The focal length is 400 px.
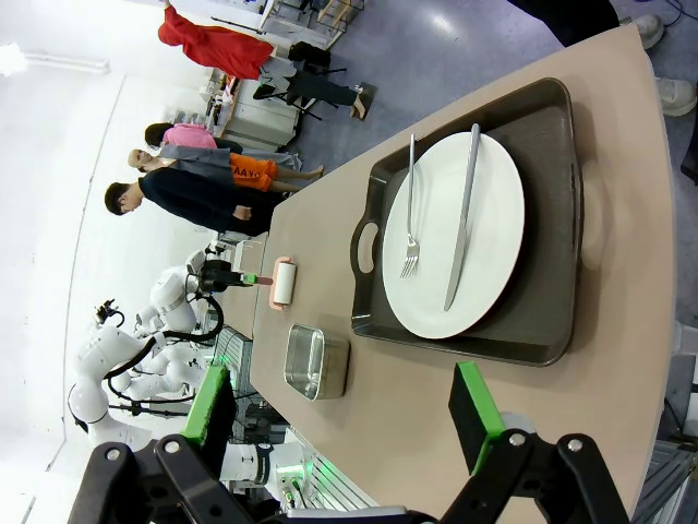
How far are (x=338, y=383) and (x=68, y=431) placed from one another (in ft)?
15.774

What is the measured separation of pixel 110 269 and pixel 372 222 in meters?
4.338

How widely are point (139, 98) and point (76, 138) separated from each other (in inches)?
36.38

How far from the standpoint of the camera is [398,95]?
2414mm

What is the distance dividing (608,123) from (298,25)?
13.143ft

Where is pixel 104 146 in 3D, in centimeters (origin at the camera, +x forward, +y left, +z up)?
(394.8, 294.4, 145.6)

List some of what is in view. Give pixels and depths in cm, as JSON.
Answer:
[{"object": "tray", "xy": [546, 326], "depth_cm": 34.1}]

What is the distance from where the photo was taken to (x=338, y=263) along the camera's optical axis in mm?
786

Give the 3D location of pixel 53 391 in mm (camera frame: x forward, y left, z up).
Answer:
(3556, 3468, -1430)

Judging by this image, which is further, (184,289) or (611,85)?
(184,289)

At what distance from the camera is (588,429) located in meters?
0.280

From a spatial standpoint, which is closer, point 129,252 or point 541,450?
point 541,450

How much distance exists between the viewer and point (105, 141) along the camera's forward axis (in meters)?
3.956

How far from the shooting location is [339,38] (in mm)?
3703

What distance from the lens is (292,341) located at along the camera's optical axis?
0.801 m

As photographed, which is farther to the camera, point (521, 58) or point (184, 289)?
point (521, 58)

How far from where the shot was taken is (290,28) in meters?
3.513

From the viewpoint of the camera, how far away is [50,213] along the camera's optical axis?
11.954 ft
